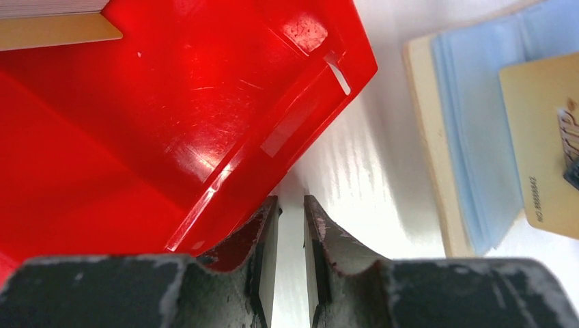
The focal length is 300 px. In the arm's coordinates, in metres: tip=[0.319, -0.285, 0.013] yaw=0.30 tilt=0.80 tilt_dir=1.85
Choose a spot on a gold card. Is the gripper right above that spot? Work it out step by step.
Gold card: pixel (539, 83)
Going straight down, the gripper lands at: (290, 199)
Offset right in the image ~ 0.109 m
Offset up in the image ~ 0.054 m
Image right, in the arm's axes = (cos(yaw), sin(yaw)) = (cos(0.30), sin(0.30)) = (0.955, 0.296)
Image up, in the arm's axes = (-sin(yaw), cos(yaw)) = (-0.296, 0.955)
Move = offset right * image right + offset up * image up = 0.109 * (0.955, 0.296) + 0.054 * (-0.296, 0.955) = (0.088, 0.084) m
Goal = tip + move = (0.319, -0.285) + (0.088, 0.084) = (0.407, -0.201) m
Distance to move = sqrt(0.088**2 + 0.084**2) = 0.122 m
Lined up (within 0.02 m)? 0.122 >= 0.02, so no
